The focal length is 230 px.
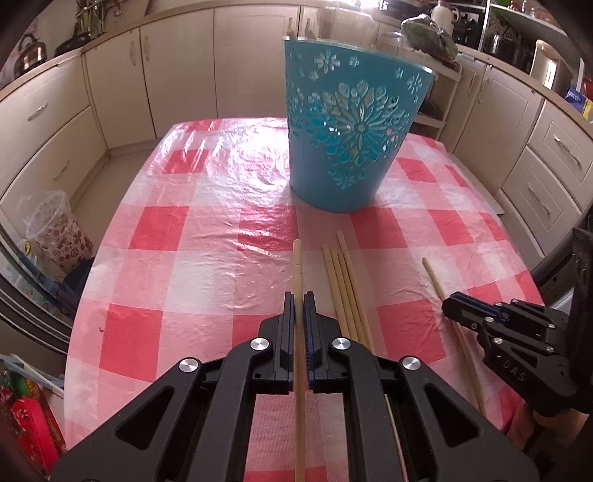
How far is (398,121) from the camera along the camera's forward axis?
143mm

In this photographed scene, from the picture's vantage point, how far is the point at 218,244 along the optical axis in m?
0.190

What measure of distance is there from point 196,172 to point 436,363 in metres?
0.311

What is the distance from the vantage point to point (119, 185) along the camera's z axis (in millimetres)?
857

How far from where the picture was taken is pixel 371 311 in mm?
165

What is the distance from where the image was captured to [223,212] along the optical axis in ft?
0.701

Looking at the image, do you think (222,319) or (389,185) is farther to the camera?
(389,185)

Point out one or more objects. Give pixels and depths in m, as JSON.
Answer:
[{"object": "checked tablecloth", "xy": [185, 230], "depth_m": 0.195}, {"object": "blue basket", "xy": [352, 141], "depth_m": 0.158}]

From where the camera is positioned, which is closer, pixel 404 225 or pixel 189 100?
pixel 404 225

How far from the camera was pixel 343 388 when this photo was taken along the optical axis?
62 mm

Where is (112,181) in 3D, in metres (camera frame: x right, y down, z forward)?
(-0.949, -0.311, 0.876)

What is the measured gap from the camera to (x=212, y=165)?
0.259 m

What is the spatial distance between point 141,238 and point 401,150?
1.274 ft

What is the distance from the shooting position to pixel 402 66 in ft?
0.334

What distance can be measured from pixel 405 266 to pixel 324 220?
0.090 meters

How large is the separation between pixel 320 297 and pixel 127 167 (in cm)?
128.8

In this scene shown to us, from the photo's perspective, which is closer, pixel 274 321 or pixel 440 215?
pixel 274 321

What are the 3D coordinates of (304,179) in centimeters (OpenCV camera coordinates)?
(0.9, -5.9, 21.4)
